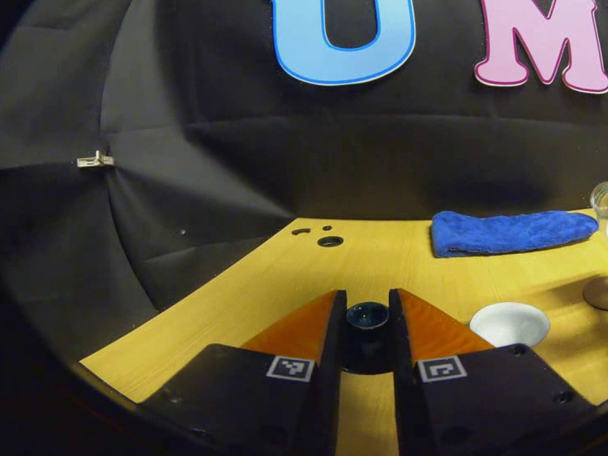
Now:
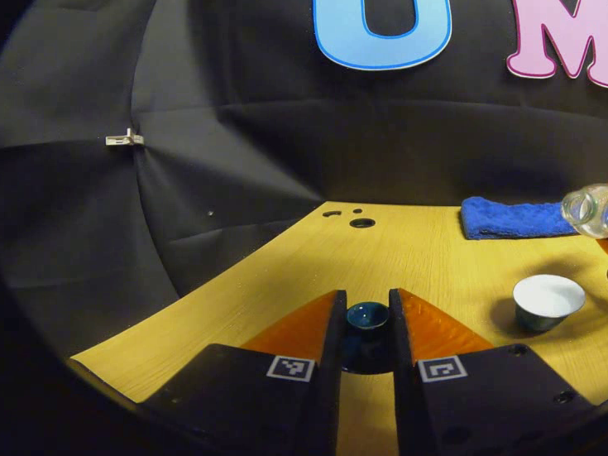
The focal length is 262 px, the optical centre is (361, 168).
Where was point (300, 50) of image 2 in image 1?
[262, 65]
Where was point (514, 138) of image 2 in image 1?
[484, 150]
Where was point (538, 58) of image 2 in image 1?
[508, 64]
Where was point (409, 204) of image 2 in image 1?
[380, 219]
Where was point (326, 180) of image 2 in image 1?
[294, 197]
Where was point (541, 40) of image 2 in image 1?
[512, 45]
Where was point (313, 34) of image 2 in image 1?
[274, 48]
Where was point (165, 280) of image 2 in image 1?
[143, 296]
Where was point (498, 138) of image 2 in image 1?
[467, 151]
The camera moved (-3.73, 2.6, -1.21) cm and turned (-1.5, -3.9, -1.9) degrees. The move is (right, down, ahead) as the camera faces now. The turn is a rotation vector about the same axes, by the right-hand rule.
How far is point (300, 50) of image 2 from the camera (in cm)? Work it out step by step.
In image 1: (262, 65)
Lens distortion: too large to triangulate
Depth ≈ 50.8 cm
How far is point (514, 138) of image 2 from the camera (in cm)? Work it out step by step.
In image 1: (484, 150)
Lens distortion: too large to triangulate
Depth ≈ 47.9 cm
